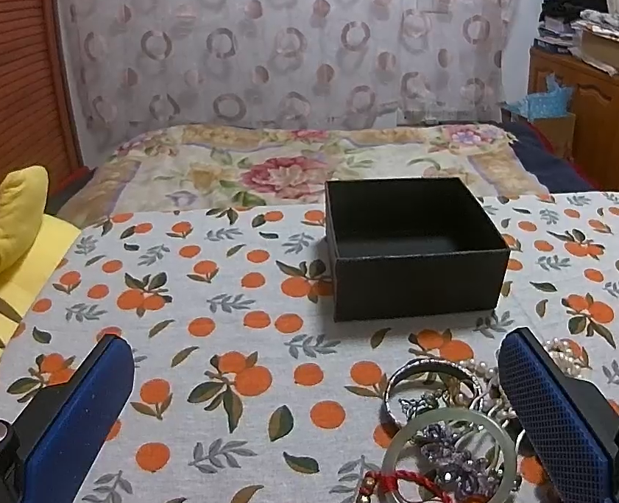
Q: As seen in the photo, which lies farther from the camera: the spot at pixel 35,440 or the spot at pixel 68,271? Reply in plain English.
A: Between the spot at pixel 35,440 and the spot at pixel 68,271, the greater distance from the camera belongs to the spot at pixel 68,271.
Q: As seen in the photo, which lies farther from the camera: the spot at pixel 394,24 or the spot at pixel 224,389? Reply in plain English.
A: Between the spot at pixel 394,24 and the spot at pixel 224,389, the greater distance from the camera belongs to the spot at pixel 394,24.
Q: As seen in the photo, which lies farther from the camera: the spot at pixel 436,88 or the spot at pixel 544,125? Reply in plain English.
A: Between the spot at pixel 436,88 and the spot at pixel 544,125, the greater distance from the camera belongs to the spot at pixel 436,88.
